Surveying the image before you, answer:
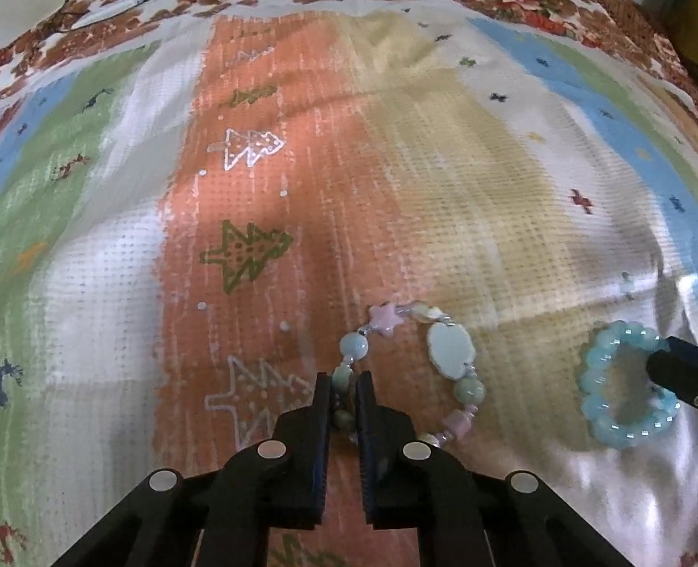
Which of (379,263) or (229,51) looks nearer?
(379,263)

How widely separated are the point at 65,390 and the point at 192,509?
101 millimetres

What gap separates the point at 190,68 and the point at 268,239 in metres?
0.210

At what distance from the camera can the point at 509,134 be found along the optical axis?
0.201m

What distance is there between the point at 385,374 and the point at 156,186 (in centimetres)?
15.3

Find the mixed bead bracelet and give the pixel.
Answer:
(413, 365)

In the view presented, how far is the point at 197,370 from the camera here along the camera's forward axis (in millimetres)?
122

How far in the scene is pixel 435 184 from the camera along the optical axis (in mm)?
172

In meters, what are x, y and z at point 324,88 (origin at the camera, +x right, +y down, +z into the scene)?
(-0.016, -0.138, 0.220)

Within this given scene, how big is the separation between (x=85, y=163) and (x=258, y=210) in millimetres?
150

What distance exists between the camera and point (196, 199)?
161mm

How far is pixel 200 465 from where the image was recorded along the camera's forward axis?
0.103 metres

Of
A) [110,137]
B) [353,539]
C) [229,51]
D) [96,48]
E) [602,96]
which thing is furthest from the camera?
[96,48]

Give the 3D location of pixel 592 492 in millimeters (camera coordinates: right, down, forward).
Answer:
(101, 84, 98)

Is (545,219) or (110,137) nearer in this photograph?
(545,219)

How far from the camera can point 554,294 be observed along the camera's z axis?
141 millimetres

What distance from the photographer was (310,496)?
6.6 cm

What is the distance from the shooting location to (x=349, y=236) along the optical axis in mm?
154

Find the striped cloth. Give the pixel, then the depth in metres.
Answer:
(70,221), 0.156 metres
